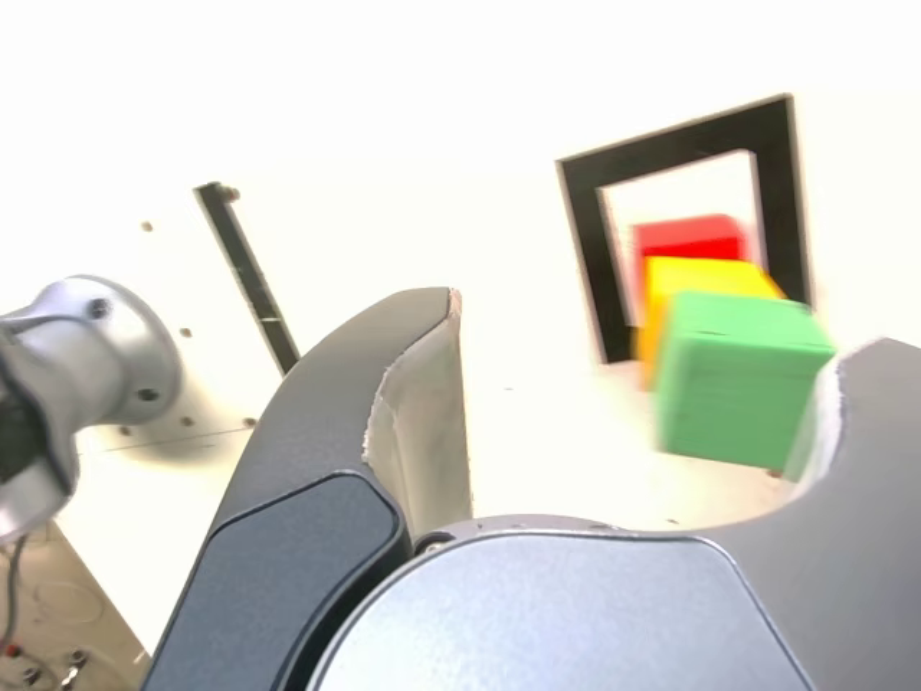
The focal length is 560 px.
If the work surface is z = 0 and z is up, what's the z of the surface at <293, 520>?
Its height is 0.224 m.

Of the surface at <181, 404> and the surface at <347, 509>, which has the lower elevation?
The surface at <181, 404> is lower.

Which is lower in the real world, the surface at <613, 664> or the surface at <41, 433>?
The surface at <41, 433> is lower.

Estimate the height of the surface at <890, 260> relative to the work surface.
Its height is 0.000 m.

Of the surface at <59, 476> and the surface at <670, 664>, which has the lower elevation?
It's the surface at <59, 476>.

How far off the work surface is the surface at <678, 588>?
Its height is 0.229 m.

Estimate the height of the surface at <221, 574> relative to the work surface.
It's 0.232 m up.

